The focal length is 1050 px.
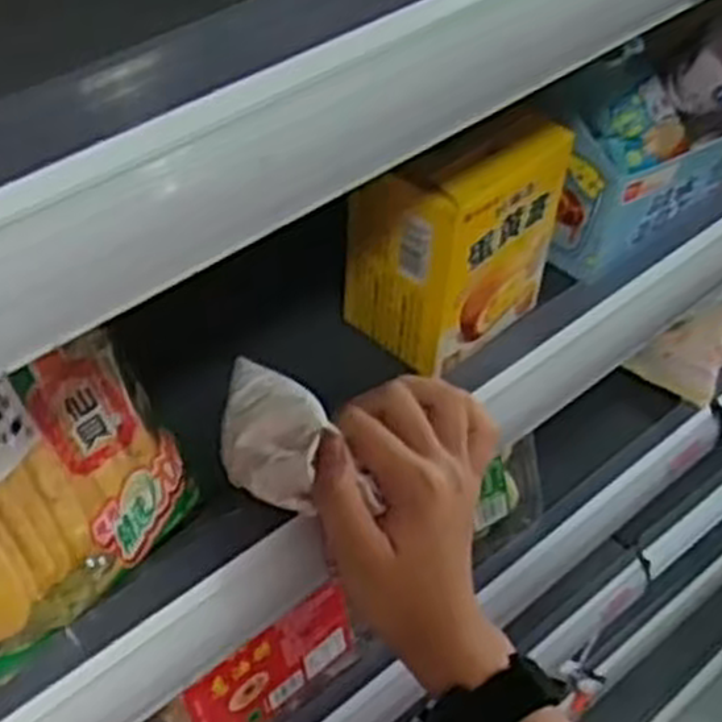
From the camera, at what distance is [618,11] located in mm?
396

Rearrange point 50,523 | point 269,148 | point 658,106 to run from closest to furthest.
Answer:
point 269,148 → point 50,523 → point 658,106

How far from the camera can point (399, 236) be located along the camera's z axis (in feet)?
1.615

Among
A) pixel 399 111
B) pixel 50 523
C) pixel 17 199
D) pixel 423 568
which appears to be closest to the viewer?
pixel 17 199

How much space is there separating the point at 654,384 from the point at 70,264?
69.1 centimetres

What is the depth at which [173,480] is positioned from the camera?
442 millimetres

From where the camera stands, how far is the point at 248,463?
0.438 meters

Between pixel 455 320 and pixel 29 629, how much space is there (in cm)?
24.4

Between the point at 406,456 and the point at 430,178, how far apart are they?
124mm

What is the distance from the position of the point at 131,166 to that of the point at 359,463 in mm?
210

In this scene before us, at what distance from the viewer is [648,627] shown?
1.330 meters

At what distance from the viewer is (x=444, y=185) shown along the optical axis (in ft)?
1.532

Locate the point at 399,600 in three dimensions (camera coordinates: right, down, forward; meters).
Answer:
(0.017, 0.103, 0.447)

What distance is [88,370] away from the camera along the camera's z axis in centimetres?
42.0

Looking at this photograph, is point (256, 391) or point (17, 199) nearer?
point (17, 199)

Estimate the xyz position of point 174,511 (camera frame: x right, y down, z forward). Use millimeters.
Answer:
(-80, 65, 442)

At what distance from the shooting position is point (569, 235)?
58.5cm

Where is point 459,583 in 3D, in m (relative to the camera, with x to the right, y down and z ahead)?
(0.044, 0.099, 0.463)

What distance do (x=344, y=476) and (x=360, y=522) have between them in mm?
21

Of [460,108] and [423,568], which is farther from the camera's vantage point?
[423,568]

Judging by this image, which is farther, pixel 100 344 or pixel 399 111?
pixel 100 344

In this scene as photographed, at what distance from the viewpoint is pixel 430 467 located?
0.455 m

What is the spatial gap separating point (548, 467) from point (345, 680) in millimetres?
336
